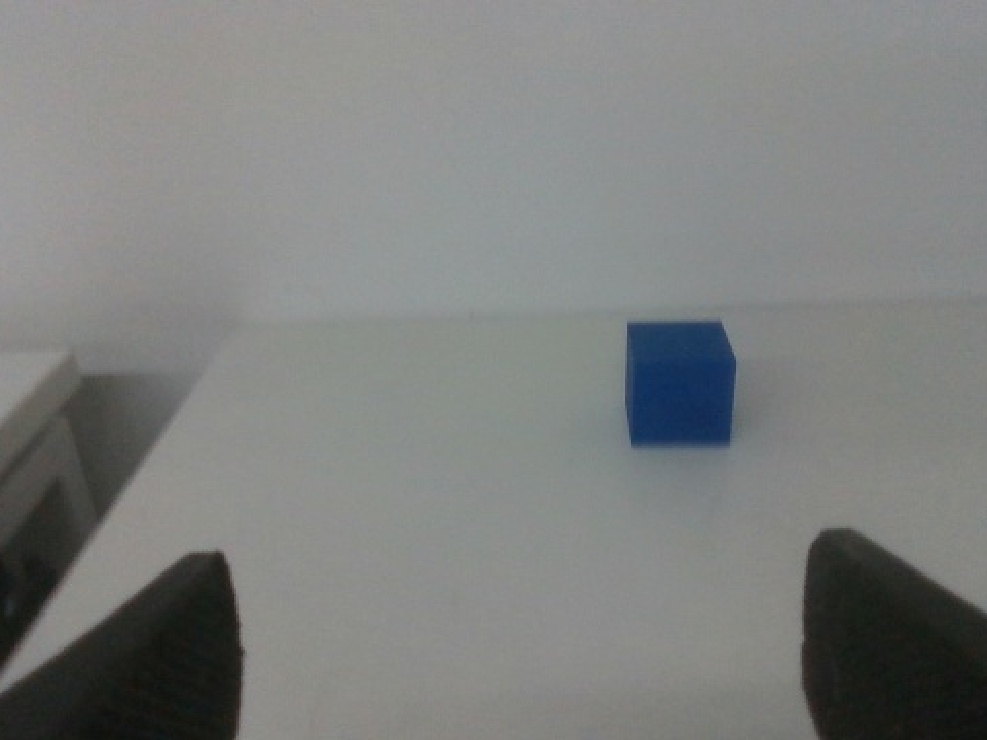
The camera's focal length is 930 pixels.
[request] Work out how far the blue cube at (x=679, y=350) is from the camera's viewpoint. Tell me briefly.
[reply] The range from the camera to the blue cube at (x=679, y=350) is 47.2 cm.
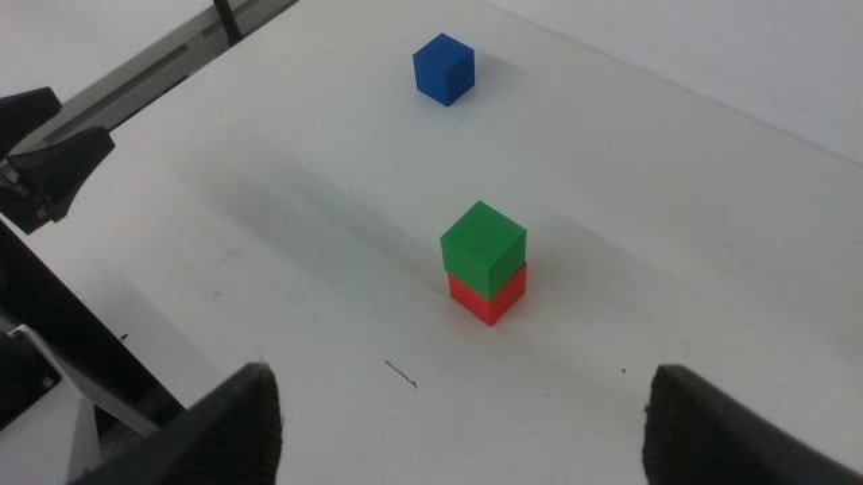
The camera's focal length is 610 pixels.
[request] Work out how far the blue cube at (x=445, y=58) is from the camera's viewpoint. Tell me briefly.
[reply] The range from the camera to the blue cube at (x=445, y=58) is 68.1 cm.
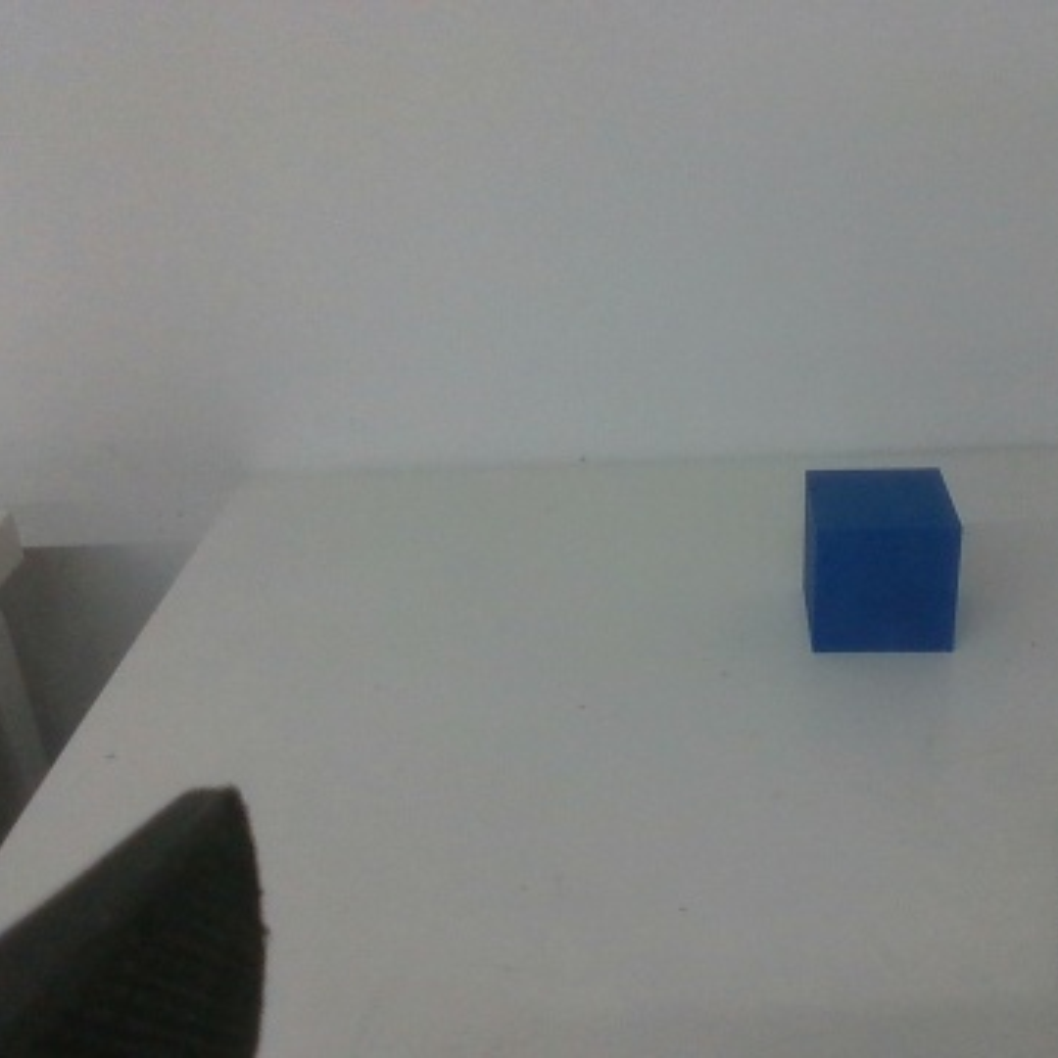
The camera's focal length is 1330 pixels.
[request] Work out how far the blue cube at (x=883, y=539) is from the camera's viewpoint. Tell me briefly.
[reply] The range from the camera to the blue cube at (x=883, y=539) is 46.1 cm.
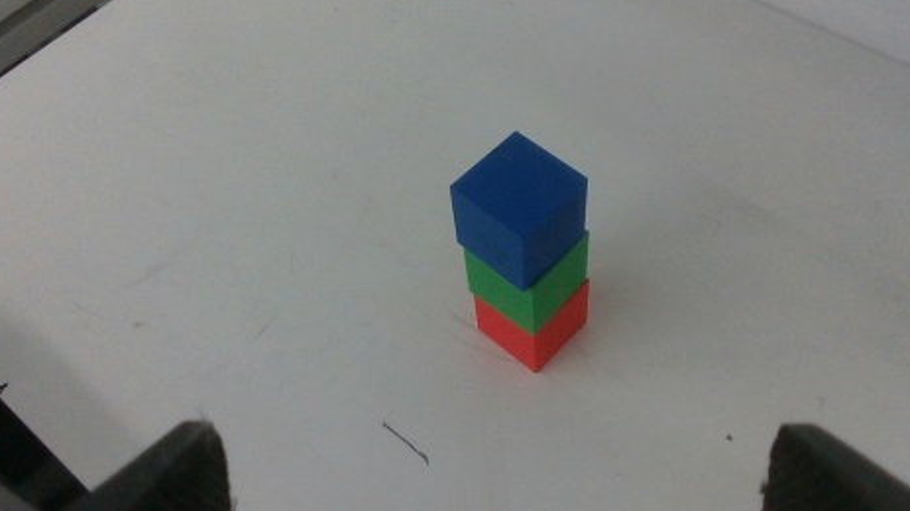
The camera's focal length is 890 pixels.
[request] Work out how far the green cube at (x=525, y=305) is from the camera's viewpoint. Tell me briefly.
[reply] The range from the camera to the green cube at (x=525, y=305) is 48.2 cm.
